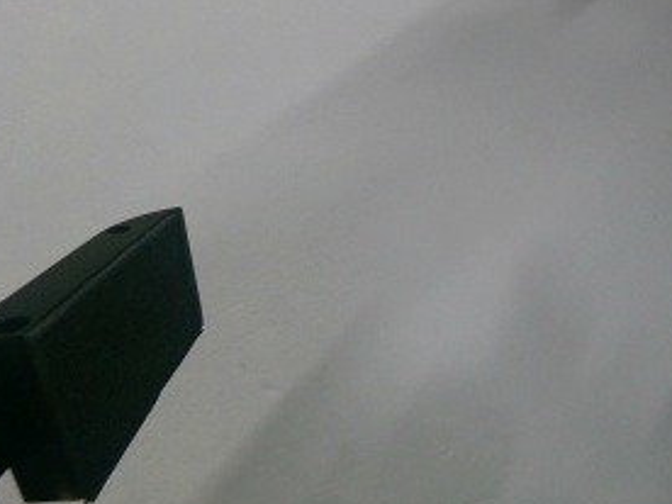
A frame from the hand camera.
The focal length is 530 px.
Question: Camera-to-point [166, 327] range? Report lengths in cm.
Answer: 9

Question: Camera-to-point [159, 178] range? Report lengths in cm.
Answer: 18

Question: Camera-to-point [661, 242] range? Report lengths in cm.
Answer: 15

Question: Camera-to-point [493, 88] range? Report lengths in cm.
Answer: 19

Question: Camera-to-point [471, 410] range? Report lengths in cm.
Answer: 12

Question: Camera-to-point [651, 317] range? Report lengths in cm.
Answer: 13

Question: From this vantage point, how far off is point [458, 222]? Report lengths in cm.
Answer: 16

